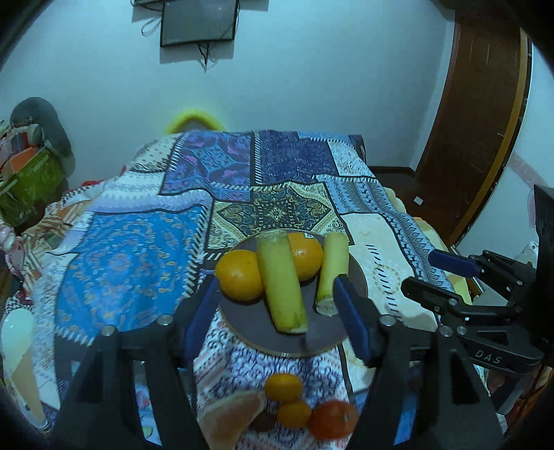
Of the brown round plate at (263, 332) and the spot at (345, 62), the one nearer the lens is the brown round plate at (263, 332).
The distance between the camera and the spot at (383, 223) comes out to 37.5 centimetres.
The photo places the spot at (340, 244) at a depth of 27.6 centimetres.
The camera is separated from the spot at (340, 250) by 27.1 centimetres.
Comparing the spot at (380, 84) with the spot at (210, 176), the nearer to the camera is the spot at (210, 176).
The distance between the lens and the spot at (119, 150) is 100.3 centimetres.
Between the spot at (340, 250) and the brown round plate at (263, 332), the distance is 14.3 centimetres.
